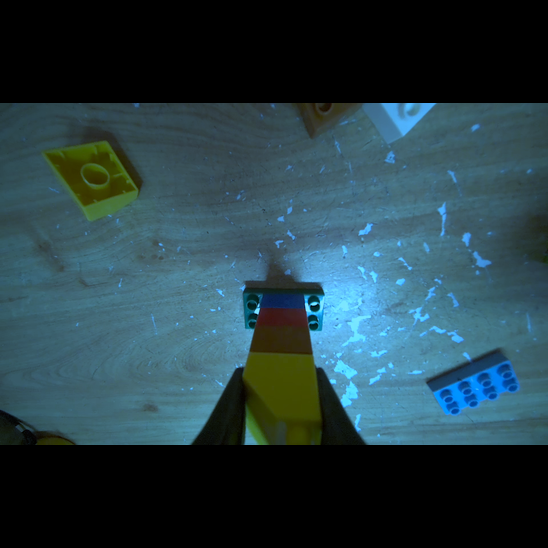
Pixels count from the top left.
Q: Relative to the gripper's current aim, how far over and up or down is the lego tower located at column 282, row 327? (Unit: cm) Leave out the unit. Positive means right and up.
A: [+0.3, +1.0]
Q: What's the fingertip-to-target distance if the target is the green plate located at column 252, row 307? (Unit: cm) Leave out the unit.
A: 6.4
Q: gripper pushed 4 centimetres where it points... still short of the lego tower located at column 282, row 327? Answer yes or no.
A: no
